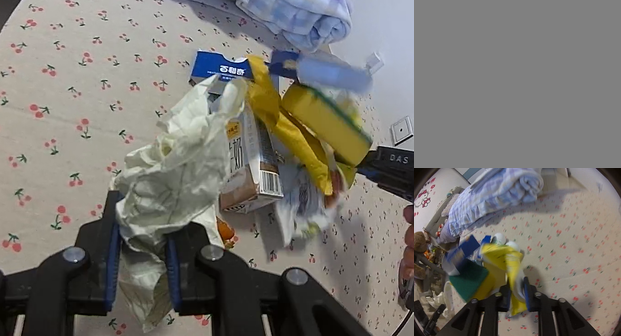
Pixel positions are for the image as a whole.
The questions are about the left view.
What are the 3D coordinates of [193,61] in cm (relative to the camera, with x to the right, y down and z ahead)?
(-1.3, -12.6, 32.1)

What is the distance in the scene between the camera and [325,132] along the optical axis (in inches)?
9.03

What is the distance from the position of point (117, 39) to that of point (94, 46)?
0.032 metres

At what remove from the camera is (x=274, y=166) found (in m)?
0.246

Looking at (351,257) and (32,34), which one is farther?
(351,257)

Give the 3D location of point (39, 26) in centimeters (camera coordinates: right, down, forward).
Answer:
(-16.6, -14.3, 22.1)

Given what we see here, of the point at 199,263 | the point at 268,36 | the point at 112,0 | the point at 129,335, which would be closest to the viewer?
the point at 199,263

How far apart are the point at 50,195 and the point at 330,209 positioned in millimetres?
273

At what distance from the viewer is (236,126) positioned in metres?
0.259

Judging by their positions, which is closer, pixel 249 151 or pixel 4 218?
pixel 4 218

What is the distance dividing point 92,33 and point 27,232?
0.697 feet

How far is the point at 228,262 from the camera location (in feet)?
0.257

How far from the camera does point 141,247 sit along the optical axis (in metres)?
0.096

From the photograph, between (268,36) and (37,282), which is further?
(268,36)

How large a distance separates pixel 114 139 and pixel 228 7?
0.317 m

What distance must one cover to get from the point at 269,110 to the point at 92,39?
0.629 feet

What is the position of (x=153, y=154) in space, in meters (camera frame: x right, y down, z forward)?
(-0.018, -0.005, 0.094)

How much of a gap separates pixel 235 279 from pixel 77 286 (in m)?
0.042

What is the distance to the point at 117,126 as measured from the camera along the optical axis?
232mm

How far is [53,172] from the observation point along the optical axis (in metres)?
0.187

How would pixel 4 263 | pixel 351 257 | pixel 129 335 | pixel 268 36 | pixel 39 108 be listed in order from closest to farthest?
pixel 4 263 → pixel 129 335 → pixel 39 108 → pixel 351 257 → pixel 268 36

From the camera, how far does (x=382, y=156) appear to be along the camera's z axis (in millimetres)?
235

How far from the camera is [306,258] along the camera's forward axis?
11.84 inches
